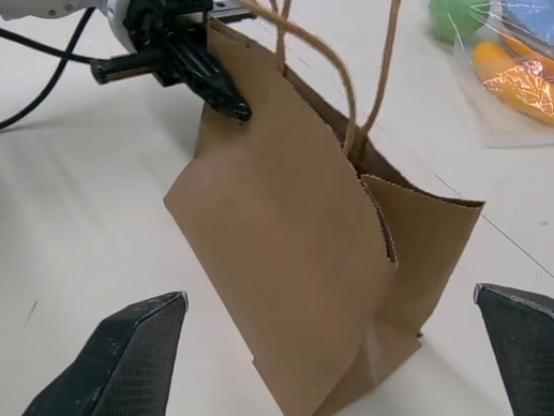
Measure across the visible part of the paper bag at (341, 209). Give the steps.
Actual span ≈ 21.6 cm
Opposite edges: (246, 38), (418, 347)
Span in the image = √((418 - 246)² + (347 - 38)²) = 354 px
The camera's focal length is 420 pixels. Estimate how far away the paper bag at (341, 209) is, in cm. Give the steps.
Distance = focal length × actual span / span in the image = 420 × 21.6 / 354 = 25.6 cm
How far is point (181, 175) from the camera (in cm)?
32.9
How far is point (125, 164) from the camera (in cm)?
36.2
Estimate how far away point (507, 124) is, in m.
0.45
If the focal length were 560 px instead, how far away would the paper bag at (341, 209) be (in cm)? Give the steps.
Distance = focal length × actual span / span in the image = 560 × 21.6 / 354 = 34.2 cm
